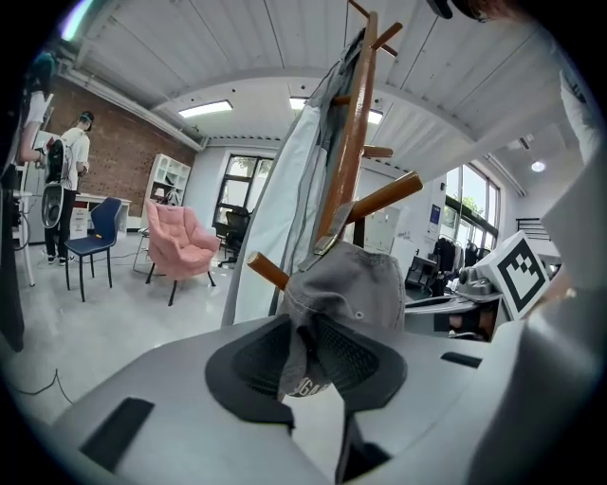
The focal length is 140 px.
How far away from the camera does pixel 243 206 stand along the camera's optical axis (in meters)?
3.724

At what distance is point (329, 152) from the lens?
0.229 m

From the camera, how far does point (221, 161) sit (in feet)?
11.007

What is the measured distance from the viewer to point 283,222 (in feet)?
0.620

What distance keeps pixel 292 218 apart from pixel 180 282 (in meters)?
1.907

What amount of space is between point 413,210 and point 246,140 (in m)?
4.588

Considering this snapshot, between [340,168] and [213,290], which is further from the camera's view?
[213,290]

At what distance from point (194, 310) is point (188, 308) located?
2.72 inches

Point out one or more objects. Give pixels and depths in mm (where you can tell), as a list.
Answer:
- rack peg (269, 271): 128 mm
- pink armchair (180, 248)

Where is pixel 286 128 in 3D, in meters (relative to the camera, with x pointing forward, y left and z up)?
(2.564, 0.366, 2.482)

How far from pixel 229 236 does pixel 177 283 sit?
4.193 ft

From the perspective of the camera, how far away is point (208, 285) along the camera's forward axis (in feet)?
5.084

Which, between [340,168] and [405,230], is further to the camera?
[405,230]

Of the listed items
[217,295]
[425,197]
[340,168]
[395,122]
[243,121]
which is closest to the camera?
[340,168]

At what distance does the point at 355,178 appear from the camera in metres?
0.162

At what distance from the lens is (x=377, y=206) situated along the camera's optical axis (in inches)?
4.93

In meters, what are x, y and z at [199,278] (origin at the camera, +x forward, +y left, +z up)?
(1.632, 1.381, -0.448)

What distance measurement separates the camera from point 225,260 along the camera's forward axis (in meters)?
2.549
